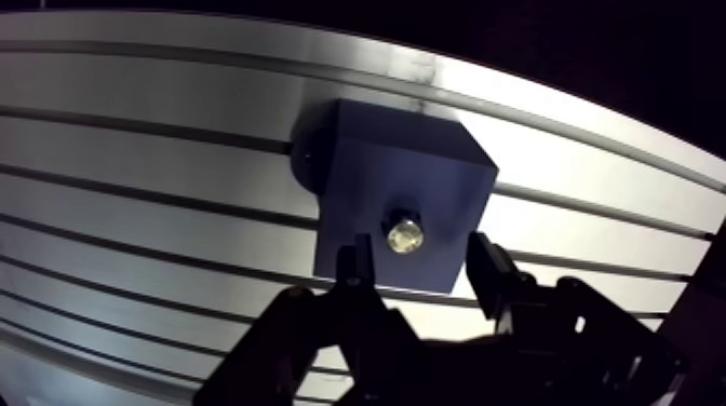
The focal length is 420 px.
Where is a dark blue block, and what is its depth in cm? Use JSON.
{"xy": [412, 165], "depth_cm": 17.8}
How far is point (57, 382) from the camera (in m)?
0.363
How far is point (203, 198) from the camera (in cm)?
26.3
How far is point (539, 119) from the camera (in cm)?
24.3
